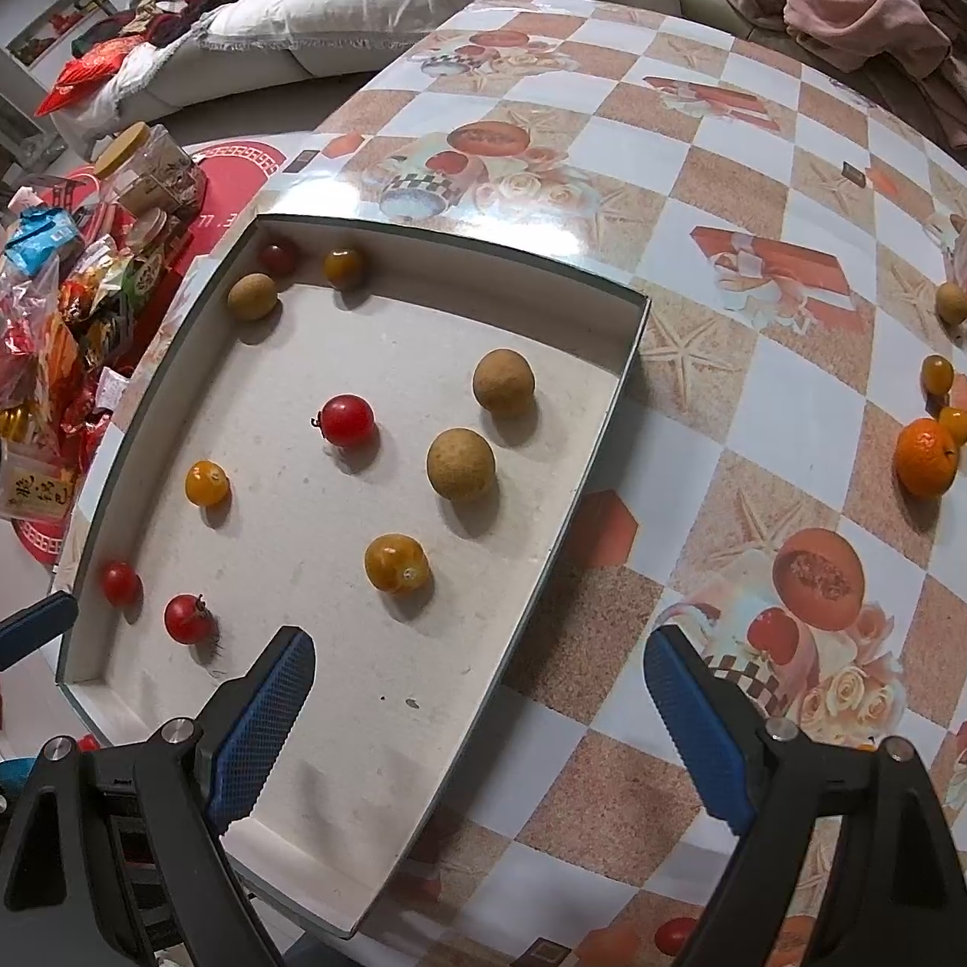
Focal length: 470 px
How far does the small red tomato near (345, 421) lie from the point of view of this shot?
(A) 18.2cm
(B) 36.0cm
(A) 18.2cm
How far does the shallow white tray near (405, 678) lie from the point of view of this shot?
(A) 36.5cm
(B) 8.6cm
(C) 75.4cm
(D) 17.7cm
(D) 17.7cm
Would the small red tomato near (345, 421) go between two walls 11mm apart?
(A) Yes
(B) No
(B) No
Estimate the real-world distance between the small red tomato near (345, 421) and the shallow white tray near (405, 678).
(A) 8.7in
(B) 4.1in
(B) 4.1in
